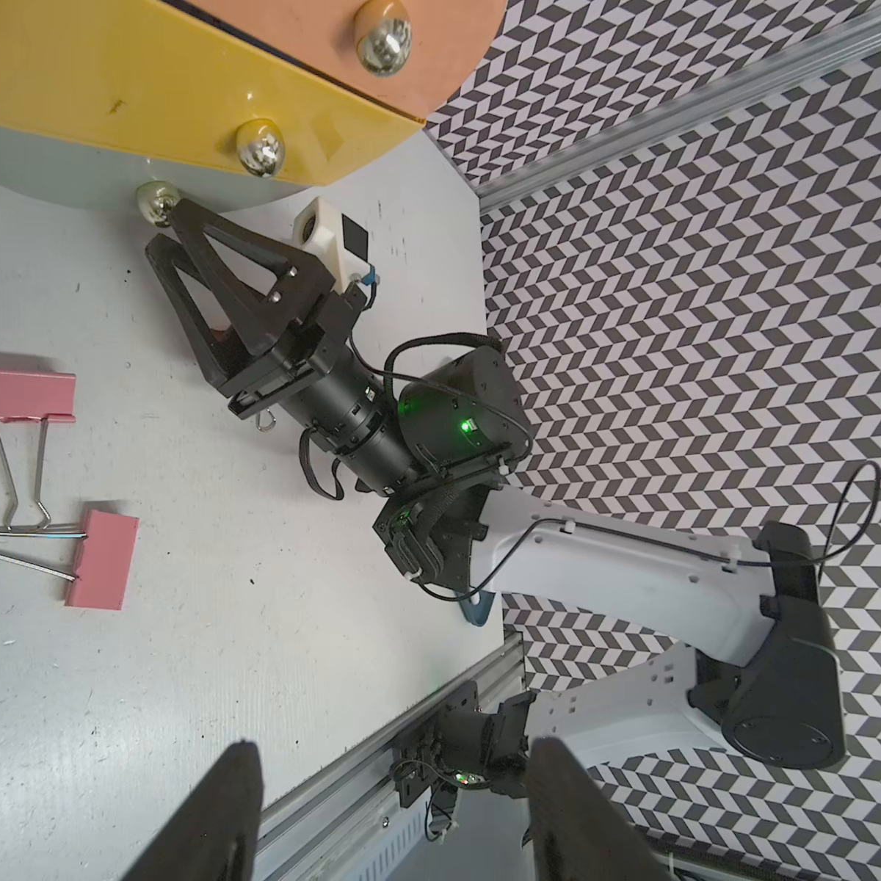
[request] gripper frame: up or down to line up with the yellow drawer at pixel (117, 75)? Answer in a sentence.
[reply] For pointing at the yellow drawer at pixel (117, 75), the required vertical shift in gripper coordinates is up.
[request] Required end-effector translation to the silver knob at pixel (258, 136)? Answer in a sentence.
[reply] That's 50 mm to the left, 114 mm up and 193 mm forward.
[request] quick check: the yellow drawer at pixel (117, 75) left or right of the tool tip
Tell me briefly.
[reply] Hmm, left.
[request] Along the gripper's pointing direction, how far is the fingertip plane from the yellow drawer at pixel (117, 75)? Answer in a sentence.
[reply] It's 145 mm.
